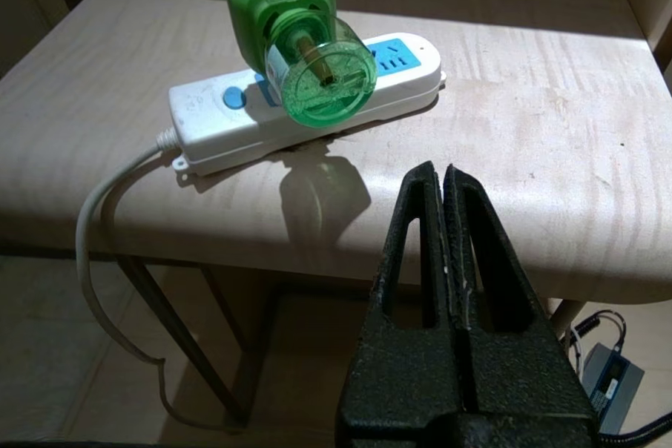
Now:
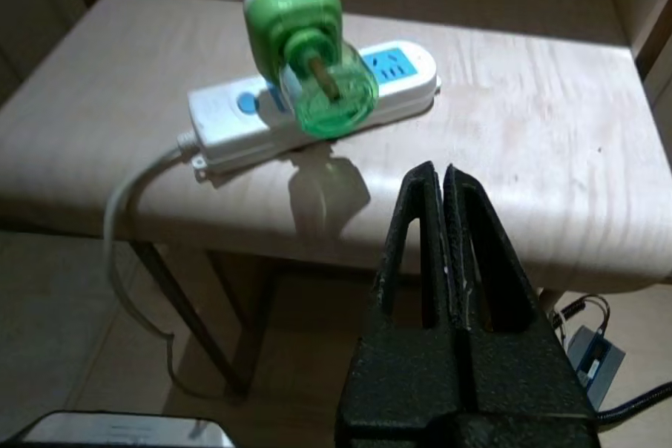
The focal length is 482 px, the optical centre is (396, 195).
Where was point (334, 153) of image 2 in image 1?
[330, 152]
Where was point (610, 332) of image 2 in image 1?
[627, 349]
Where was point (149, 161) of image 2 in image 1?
[125, 163]
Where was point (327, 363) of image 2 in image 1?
[331, 388]
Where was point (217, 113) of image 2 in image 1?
[200, 108]
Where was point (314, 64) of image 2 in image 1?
[303, 45]
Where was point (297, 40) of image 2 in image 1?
[283, 19]
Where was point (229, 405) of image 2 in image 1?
[228, 434]
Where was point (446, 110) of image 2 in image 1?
[453, 106]
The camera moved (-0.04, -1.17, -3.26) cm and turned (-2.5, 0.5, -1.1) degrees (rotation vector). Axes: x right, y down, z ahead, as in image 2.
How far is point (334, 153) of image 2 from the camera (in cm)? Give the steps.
Same point in image 1: (330, 152)
Lens distortion: small
Corrected for the turn = (330, 152) rotated by (2.5, -0.5, 1.1) degrees = (326, 129)
Shift in y = 129 - 153 = -24 px
Pixels from centre = 129 - 195 = -66 px
Depth = (focal length * move down - pixels from centre * move ahead) / shift = (482 * (-1.17) - (-66) * (-3.26)) / (-24) = (-563.94 - 215.16) / (-24) = -779.1 / (-24) = 32.5 cm
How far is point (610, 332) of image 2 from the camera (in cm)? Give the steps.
Same point in image 1: (627, 349)
Lens distortion: small
Corrected for the turn = (627, 349) rotated by (2.5, -0.5, 1.1) degrees = (616, 330)
Shift in x = 616 - 610 = 6 px, too small to triangulate
Estimated depth ~ 112.5 cm
